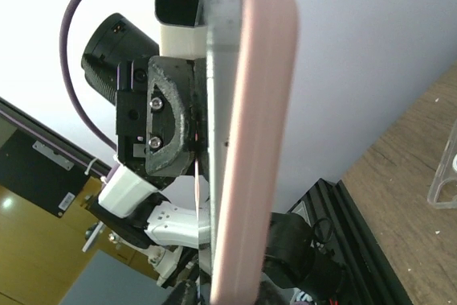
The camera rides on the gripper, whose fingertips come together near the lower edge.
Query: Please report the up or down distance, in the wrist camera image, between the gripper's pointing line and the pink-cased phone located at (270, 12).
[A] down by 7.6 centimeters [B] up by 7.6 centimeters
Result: [B] up by 7.6 centimeters
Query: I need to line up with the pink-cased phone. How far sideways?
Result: Right by 0.8 centimeters
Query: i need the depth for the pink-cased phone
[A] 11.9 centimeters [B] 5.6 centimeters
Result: [B] 5.6 centimeters
